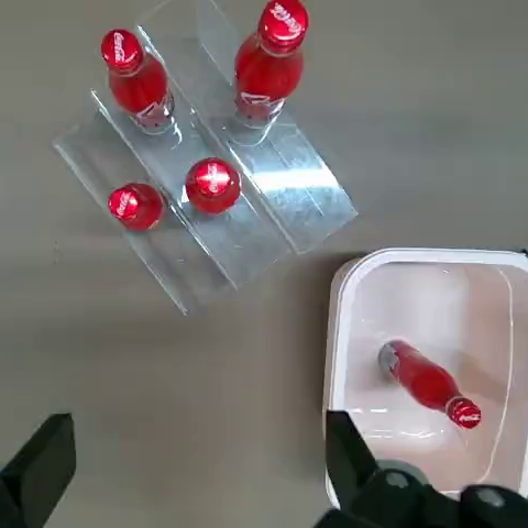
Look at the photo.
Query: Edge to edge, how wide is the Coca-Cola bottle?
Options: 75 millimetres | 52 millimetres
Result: 52 millimetres
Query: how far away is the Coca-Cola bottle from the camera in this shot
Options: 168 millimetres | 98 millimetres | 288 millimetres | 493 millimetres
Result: 493 millimetres
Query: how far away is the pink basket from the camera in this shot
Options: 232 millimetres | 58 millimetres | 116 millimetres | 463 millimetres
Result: 463 millimetres
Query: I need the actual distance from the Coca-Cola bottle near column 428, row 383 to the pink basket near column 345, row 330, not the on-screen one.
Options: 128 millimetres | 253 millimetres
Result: 128 millimetres
